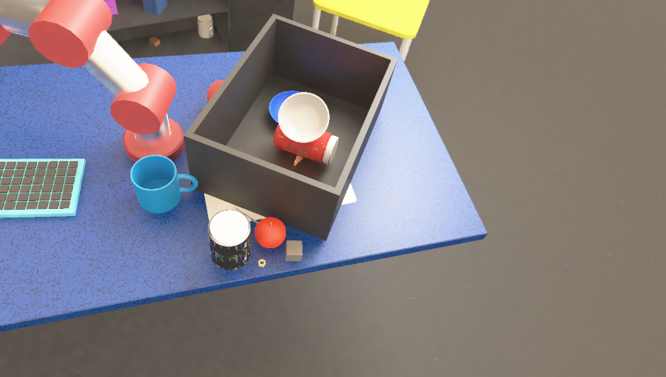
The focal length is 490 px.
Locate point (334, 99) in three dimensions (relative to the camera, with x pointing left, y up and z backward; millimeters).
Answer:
(-3, 222, -1213)

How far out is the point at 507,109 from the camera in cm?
243.0

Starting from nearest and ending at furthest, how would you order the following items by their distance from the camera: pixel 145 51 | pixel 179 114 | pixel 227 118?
1. pixel 227 118
2. pixel 179 114
3. pixel 145 51

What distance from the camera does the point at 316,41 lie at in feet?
3.62

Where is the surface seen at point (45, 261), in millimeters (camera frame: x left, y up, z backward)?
(519, -131, -881)

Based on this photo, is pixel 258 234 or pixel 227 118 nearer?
pixel 258 234

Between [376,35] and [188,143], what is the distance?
192.6 cm

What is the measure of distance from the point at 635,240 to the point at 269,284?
1569mm

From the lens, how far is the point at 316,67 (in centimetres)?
116.2

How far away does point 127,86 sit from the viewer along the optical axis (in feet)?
2.88

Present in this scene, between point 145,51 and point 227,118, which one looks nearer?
point 227,118

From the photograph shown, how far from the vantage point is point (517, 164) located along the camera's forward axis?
2233 mm

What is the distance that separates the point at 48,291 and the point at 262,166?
43.4 centimetres

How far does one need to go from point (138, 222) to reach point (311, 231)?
33.8 cm

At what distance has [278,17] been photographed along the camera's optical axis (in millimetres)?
1096

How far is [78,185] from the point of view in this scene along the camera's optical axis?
961mm

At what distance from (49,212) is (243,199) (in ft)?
1.18

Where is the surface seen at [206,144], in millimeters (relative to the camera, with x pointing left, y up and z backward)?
(227, 79, -870)

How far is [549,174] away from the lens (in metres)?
2.23

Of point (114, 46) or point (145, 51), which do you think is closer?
point (114, 46)

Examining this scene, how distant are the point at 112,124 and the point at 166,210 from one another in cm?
26.1

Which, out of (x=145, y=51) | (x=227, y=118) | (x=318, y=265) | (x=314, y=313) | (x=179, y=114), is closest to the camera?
(x=318, y=265)

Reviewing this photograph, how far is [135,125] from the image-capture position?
0.93 meters
